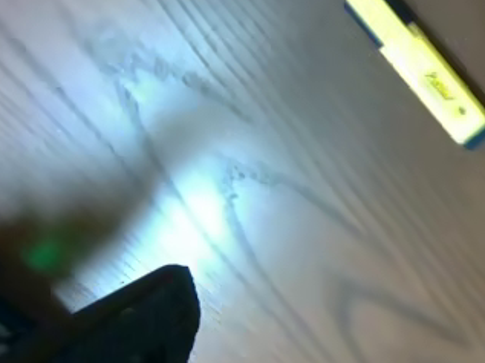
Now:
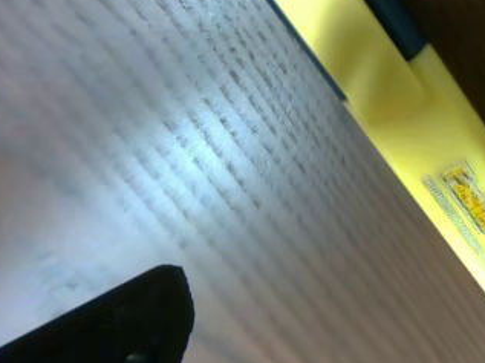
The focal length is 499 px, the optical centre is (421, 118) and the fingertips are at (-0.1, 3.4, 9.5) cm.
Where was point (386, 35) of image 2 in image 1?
[397, 19]
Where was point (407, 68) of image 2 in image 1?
[407, 31]
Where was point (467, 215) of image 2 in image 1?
[437, 91]
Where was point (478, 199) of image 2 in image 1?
[441, 84]
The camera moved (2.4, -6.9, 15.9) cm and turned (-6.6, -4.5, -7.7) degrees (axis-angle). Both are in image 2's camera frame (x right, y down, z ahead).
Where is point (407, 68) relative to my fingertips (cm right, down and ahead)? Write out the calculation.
Match in image 1: (407, 31)
Lens distortion: small
Without the rotation = (407, 31) rotated by (6.6, 4.5, 7.7) degrees = (462, -28)
Parallax in y = -28 - 68 = -96 px
Pixels from centre = -28 - 118 = -146 px
Depth = (focal length · move down - pixels from centre · move ahead) / parallax = (499 · (-6.9) - (-146) · 15.9) / (-96) = (-3443.1 - (-2321.4)) / (-96) = -1121.7 / (-96) = 11.7 cm
Right of the camera = (x - centre x) · depth / focal length = (407 - 421) · 11.7 / 499 = -0.3 cm
Down from the camera = (y - centre y) · depth / focal length = (68 - 118) · 11.7 / 499 = -1.2 cm
From the fingertips = (right, down, depth) - fingertips = (-0.3, -1.2, 11.7) - (-0.1, 3.4, 9.5) = (-0.2, -4.6, 2.2) cm
Would the fingertips close on that exact spot? no
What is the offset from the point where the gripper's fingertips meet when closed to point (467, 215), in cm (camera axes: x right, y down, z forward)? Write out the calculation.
Match in image 1: (437, 91)
Lens distortion: small
Without the rotation = (437, 91) rotated by (6.6, 4.5, 7.7) degrees = (484, 38)
Parallax in y = 38 - 215 = -177 px
Pixels from centre = 38 - 118 = -80 px
Depth = (focal length · move down - pixels from centre · move ahead) / parallax = (499 · (-6.9) - (-80) · 15.9) / (-177) = (-3443.1 - (-1272)) / (-177) = -2171.1 / (-177) = 12.3 cm
Right of the camera = (x - centre x) · depth / focal length = (467 - 421) · 12.3 / 499 = 1.1 cm
Down from the camera = (y - centre y) · depth / focal length = (215 - 118) · 12.3 / 499 = 2.4 cm
From the fingertips = (right, down, depth) - fingertips = (1.1, 2.4, 12.3) - (-0.1, 3.4, 9.5) = (1.2, -1.0, 2.8) cm
Would the fingertips close on that exact spot? no
